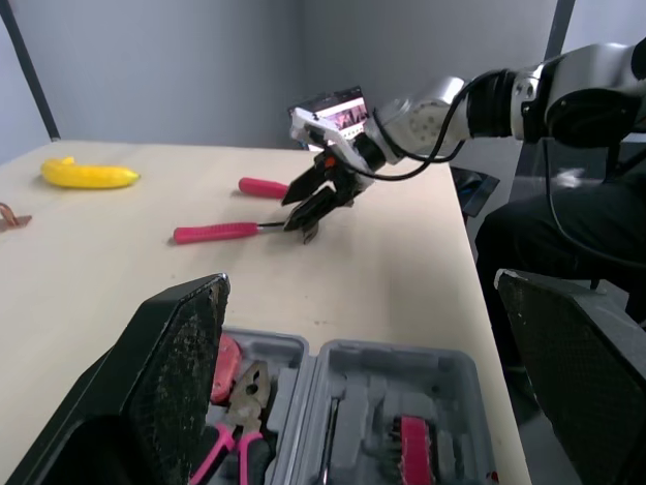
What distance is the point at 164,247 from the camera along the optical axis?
47.8 centimetres

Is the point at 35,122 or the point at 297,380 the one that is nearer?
the point at 297,380

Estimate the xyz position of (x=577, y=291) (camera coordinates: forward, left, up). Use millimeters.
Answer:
(75, -48, -9)

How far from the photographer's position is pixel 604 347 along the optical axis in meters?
0.064

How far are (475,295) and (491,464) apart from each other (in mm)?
180

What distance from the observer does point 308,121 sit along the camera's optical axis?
414 mm

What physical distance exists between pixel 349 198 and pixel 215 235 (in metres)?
0.166

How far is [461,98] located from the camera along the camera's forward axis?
378 mm

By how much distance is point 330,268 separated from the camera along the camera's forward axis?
1.431 feet

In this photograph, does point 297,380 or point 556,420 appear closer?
point 556,420

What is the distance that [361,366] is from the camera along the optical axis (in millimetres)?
314

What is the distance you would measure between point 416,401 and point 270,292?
18.4 cm

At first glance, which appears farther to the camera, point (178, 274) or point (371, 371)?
point (178, 274)

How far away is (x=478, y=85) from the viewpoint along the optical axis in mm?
376

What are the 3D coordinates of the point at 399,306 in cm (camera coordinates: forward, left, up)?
(38.2, -7.2, -6.1)

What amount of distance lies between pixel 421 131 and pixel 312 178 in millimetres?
130

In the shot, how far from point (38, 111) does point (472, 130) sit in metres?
0.890

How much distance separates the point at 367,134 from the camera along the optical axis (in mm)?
437

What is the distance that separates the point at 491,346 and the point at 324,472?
178 millimetres

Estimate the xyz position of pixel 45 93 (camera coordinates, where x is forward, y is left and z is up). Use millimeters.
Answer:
(890, 607, 326)

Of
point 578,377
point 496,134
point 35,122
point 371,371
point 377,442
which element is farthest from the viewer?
point 35,122

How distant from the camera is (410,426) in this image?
0.260 m

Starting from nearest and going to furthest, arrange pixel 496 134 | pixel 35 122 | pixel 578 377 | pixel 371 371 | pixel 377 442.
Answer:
pixel 578 377 → pixel 377 442 → pixel 371 371 → pixel 496 134 → pixel 35 122
